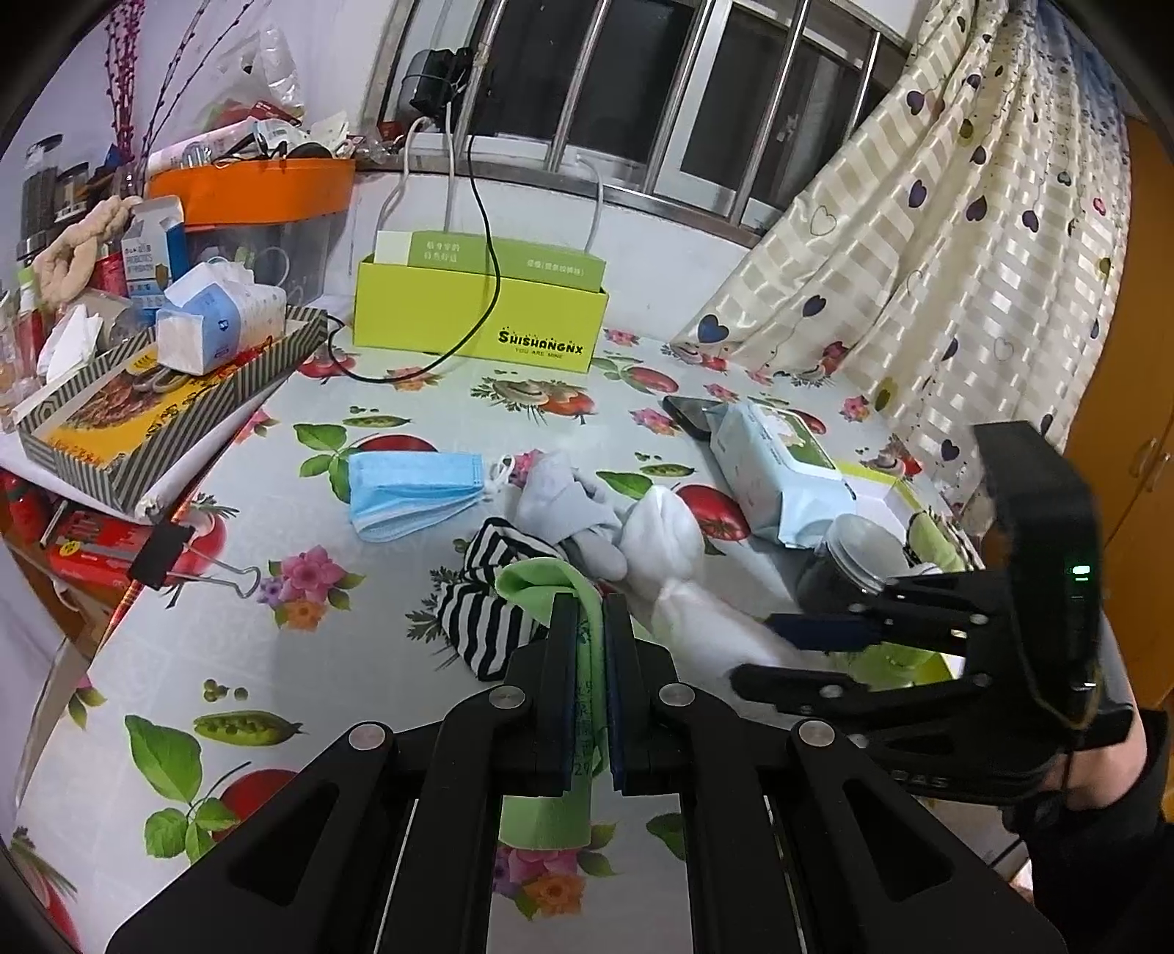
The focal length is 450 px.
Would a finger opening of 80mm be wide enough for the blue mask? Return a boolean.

true

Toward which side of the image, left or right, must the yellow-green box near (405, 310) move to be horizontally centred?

right

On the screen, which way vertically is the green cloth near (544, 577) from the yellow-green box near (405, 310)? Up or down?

down

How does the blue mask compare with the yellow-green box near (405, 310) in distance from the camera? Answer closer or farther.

closer

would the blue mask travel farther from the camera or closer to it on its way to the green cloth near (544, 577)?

closer

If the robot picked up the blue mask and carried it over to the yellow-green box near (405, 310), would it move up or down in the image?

up

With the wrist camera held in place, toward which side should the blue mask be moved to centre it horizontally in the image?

right

